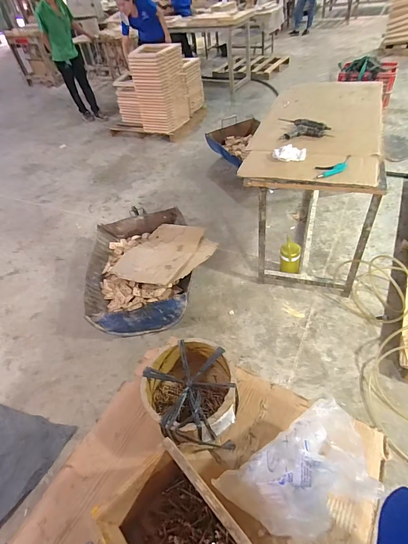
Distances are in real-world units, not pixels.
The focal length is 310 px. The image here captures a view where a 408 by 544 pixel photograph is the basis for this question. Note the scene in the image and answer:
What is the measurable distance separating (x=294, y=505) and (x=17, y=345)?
1819 millimetres

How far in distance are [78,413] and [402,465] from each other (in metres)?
1.450

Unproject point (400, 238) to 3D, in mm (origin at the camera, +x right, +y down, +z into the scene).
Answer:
(1251, -215, 1989)

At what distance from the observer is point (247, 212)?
2.361m

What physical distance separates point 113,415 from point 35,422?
0.996 metres

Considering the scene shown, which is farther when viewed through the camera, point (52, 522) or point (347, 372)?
point (347, 372)

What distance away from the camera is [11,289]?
2173 millimetres

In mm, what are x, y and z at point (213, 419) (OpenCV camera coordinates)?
(20, 307, 651)

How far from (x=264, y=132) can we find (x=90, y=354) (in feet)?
5.229

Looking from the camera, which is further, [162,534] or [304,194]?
[304,194]

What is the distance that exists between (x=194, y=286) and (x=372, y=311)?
104.3 cm

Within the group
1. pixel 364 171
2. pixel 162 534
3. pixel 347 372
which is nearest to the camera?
pixel 162 534

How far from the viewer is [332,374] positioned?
60.81 inches

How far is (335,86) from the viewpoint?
6.089ft

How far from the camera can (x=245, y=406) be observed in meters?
0.754

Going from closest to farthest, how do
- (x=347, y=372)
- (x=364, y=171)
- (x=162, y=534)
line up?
(x=162, y=534), (x=364, y=171), (x=347, y=372)

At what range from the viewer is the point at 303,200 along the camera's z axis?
2.388 meters

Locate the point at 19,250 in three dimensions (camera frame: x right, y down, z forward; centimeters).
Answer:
(-143.2, -16.6, 241.9)

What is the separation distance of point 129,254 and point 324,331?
1.296 m

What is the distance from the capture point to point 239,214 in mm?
2381

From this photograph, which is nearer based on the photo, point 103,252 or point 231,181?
point 103,252

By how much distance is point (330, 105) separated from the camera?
1.743 metres

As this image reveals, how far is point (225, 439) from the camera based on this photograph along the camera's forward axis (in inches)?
28.12
